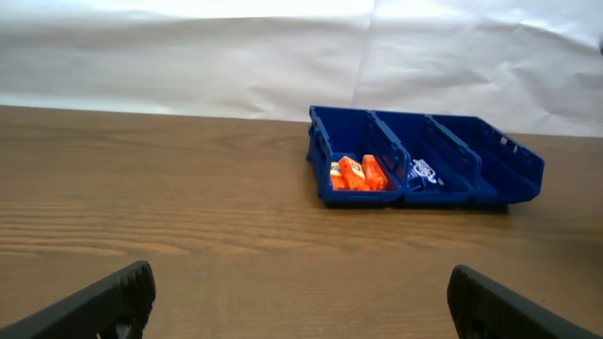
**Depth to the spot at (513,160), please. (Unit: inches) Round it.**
About 17in from the camera.

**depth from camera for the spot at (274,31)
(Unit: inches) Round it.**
It's roughly 21in from the lens.

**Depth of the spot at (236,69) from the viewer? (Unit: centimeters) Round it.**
It's roughly 57cm from the lens.

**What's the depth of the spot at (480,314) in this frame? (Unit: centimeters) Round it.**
Roughly 8cm from the viewpoint.

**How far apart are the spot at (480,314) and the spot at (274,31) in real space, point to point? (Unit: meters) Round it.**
Estimated: 0.55m.

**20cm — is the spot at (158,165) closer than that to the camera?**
no

